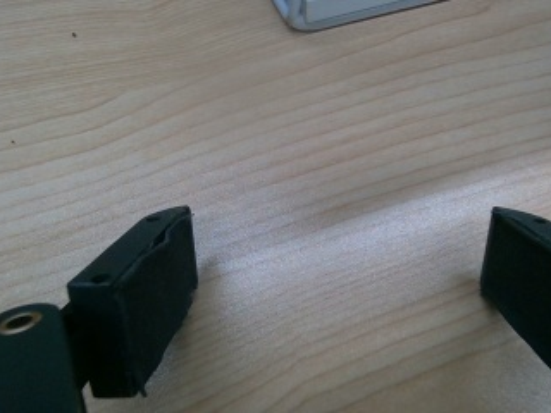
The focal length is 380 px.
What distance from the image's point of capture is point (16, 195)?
123 millimetres

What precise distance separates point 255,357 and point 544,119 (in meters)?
0.125

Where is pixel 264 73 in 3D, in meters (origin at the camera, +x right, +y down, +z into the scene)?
(-0.004, -0.051, 0.143)

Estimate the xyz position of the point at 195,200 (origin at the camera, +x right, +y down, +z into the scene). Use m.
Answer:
(-0.024, -0.002, 0.118)

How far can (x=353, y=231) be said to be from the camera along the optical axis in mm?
110

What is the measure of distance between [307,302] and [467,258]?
1.88 inches

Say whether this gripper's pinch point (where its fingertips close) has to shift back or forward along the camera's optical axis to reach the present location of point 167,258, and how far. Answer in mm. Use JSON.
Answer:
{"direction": "back", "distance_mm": 34}

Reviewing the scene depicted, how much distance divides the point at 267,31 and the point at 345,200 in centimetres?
8.4

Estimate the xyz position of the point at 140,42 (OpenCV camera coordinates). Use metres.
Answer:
(-0.054, -0.067, 0.155)

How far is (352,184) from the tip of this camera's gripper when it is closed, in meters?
0.017

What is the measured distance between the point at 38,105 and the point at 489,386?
0.169m

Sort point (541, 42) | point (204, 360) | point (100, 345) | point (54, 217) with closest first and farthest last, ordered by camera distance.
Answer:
1. point (100, 345)
2. point (204, 360)
3. point (54, 217)
4. point (541, 42)

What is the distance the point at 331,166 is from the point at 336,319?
49 mm

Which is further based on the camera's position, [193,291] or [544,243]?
[193,291]

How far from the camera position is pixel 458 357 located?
0.091 metres

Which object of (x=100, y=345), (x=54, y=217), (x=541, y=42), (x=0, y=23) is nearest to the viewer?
(x=100, y=345)

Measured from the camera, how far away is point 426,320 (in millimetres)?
96

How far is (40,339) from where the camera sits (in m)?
0.058

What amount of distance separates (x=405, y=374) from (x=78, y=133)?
0.420 ft

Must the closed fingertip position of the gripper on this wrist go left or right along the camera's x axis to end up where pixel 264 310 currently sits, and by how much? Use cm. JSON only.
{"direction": "left", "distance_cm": 2.0}

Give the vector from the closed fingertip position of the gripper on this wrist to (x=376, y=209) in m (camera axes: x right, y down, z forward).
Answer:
(0.013, -0.007, 0.000)

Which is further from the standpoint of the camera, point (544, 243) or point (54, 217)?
point (54, 217)

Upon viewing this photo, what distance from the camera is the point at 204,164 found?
124 mm

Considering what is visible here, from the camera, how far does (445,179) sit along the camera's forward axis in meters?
0.116

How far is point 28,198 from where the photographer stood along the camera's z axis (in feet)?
0.400

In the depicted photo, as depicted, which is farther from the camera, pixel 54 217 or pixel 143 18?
pixel 143 18

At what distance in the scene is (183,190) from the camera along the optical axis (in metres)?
0.120
